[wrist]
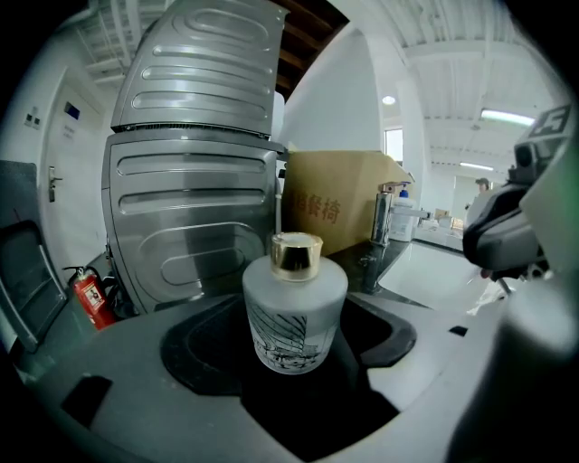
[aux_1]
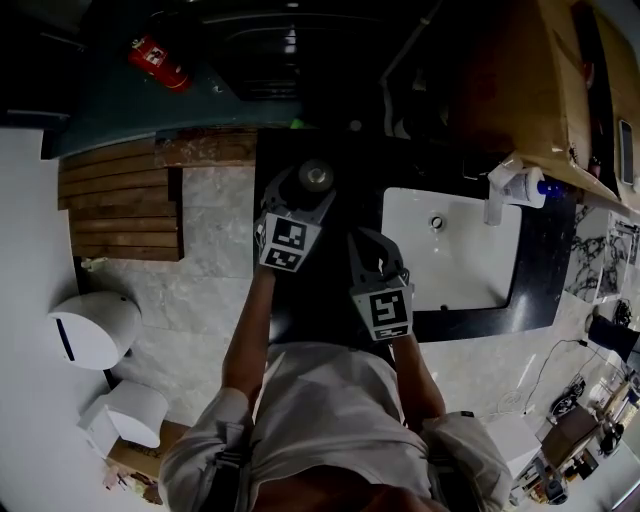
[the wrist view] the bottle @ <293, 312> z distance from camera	5.4 cm.
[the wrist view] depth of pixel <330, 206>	50.5 cm.
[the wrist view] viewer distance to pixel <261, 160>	39.3 cm.
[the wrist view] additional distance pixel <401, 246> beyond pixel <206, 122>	8.9 cm.
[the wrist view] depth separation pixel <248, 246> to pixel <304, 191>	15.9 cm.
